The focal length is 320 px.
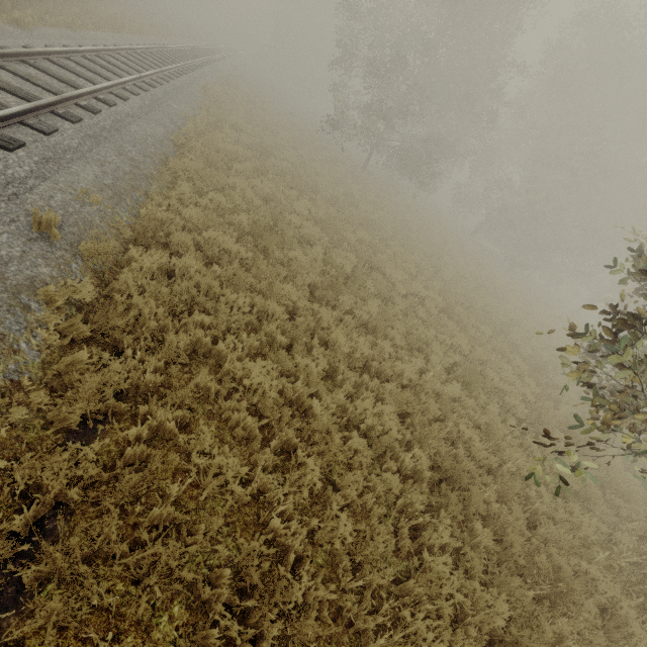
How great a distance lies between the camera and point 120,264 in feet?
18.0

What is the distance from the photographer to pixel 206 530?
325cm

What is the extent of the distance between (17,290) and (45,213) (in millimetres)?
1454

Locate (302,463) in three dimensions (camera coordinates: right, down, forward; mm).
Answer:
(-283, 1912, 4418)

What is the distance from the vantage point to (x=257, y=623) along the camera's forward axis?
3014 mm

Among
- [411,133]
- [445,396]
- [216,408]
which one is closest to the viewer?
[216,408]

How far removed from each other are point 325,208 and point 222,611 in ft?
42.2

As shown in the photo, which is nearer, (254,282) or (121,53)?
(254,282)

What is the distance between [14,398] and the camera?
3227 millimetres

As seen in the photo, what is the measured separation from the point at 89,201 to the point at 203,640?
6.46 meters

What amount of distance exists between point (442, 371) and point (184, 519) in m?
6.52

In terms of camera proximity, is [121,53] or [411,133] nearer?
[121,53]

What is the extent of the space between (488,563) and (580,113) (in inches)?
1256

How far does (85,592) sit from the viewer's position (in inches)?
101

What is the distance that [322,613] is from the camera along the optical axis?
133 inches

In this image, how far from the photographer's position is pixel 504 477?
6555mm

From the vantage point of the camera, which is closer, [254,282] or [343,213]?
[254,282]

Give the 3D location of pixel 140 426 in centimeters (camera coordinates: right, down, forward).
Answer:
(-204, 114, 360)

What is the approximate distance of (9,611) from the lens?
8.07 ft

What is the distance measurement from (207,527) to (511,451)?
6.12 m

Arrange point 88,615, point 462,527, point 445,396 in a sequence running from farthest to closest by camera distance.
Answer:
point 445,396
point 462,527
point 88,615
